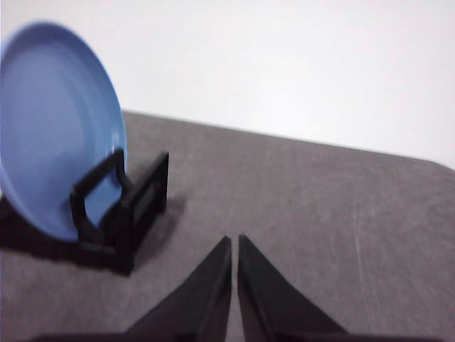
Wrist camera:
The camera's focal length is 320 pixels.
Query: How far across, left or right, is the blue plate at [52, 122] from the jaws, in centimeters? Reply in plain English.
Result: Just about 17.7 centimeters left.
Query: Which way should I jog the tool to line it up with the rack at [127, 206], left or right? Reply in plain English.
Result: That's left.
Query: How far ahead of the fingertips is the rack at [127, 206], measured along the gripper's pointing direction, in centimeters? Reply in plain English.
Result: It's 14.0 centimeters.
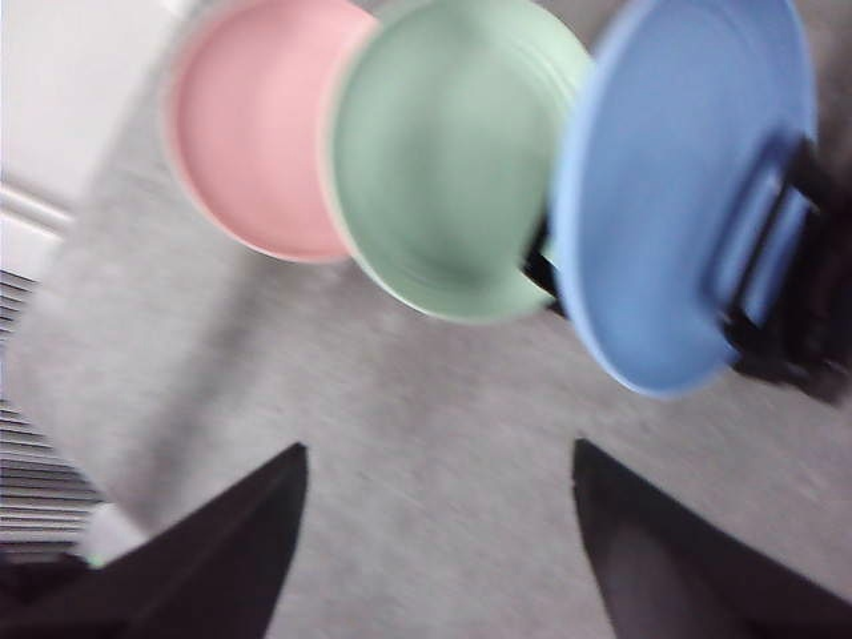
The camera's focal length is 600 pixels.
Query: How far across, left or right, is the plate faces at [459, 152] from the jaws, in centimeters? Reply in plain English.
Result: Just about 1.5 centimeters right.
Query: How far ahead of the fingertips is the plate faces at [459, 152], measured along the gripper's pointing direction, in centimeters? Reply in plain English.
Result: It's 30.2 centimeters.
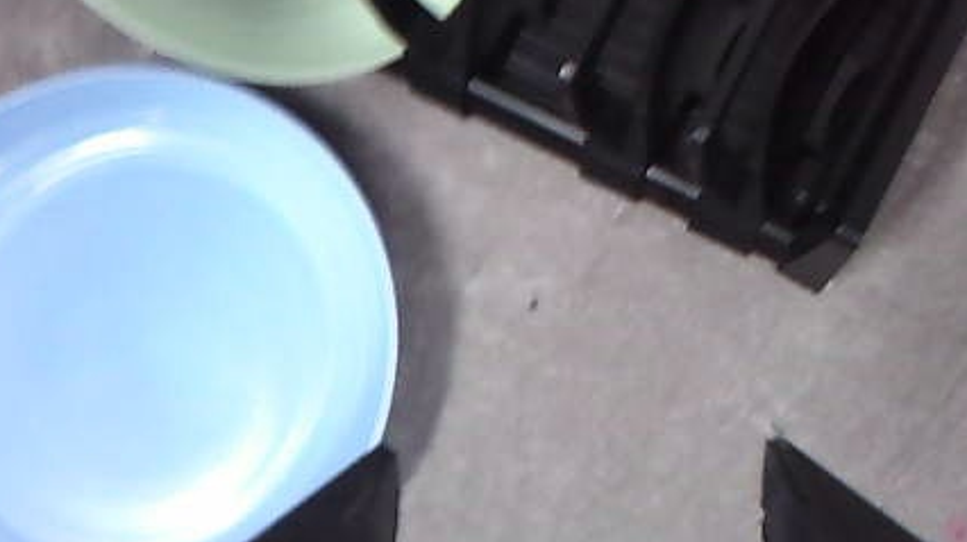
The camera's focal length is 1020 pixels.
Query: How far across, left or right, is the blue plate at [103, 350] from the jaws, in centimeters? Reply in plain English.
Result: Just about 16.6 centimeters left.
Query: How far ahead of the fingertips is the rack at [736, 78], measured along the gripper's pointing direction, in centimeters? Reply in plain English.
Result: It's 18.2 centimeters.
